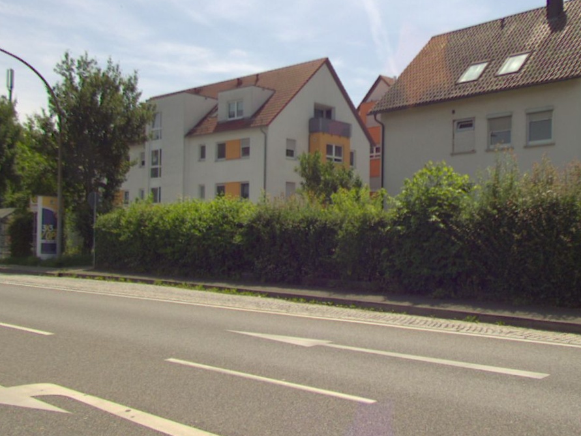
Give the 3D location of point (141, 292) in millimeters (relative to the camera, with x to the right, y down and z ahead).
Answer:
(-3735, 1833, 16581)

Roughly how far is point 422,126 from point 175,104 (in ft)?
74.7

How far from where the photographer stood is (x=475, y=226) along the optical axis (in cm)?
1213

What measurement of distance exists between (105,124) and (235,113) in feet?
52.9

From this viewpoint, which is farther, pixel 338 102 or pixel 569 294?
pixel 338 102

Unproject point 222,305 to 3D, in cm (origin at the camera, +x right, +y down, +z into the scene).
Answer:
(-140, 175, 1349)

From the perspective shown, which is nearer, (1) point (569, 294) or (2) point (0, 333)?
(2) point (0, 333)

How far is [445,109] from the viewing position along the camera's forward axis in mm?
29618

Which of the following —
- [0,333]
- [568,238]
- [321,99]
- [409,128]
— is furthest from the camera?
[321,99]

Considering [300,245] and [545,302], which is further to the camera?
[300,245]

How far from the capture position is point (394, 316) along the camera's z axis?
1159 centimetres

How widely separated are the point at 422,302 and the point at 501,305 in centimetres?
152

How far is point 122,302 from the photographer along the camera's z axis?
14168 millimetres

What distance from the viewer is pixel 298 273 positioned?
16.9m

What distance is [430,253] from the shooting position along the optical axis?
13.0 m

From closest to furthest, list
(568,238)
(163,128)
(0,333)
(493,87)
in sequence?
(0,333), (568,238), (493,87), (163,128)

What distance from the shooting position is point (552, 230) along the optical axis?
10918mm

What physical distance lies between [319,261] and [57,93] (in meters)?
19.4

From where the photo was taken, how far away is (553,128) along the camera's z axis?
83.9ft

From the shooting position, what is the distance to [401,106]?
1215 inches

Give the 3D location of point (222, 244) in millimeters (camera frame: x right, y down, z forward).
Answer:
(-1965, 741, 19034)

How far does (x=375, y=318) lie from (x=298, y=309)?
1944 mm

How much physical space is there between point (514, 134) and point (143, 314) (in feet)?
64.7
